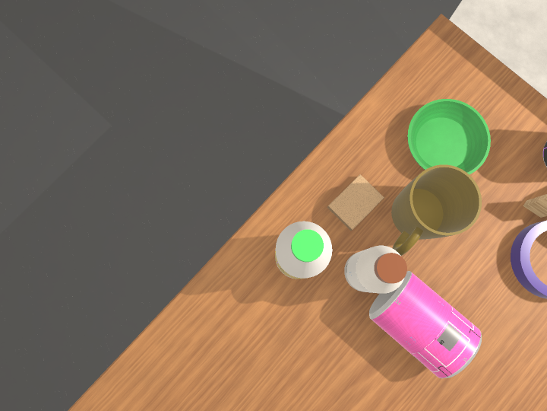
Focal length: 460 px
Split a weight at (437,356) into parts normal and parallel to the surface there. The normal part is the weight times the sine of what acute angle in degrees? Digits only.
53

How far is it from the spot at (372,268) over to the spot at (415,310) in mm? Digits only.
86

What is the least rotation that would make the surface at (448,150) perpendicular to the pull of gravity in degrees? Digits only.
0

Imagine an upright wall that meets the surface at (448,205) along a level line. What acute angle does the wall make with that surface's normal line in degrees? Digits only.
86

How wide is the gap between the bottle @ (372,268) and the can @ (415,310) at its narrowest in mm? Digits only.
6

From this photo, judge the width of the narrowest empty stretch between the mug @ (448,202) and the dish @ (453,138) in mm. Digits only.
11

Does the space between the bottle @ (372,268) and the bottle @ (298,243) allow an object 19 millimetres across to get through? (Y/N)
Y

